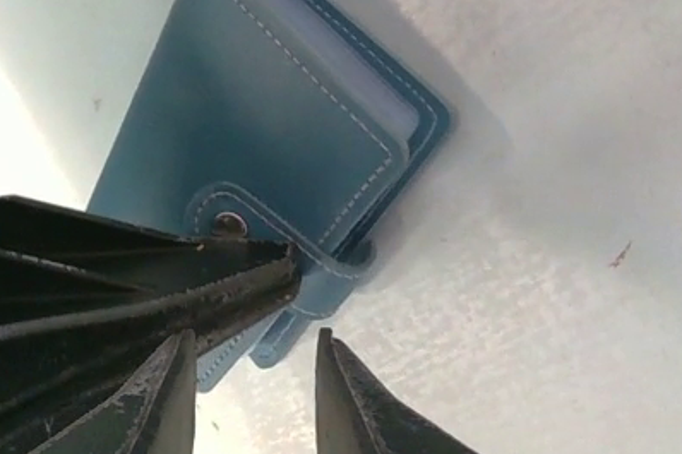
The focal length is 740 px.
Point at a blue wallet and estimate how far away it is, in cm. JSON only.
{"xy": [283, 129], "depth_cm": 17.1}
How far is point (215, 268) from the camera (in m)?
0.170
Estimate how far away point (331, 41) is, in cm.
17.1
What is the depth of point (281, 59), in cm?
16.6
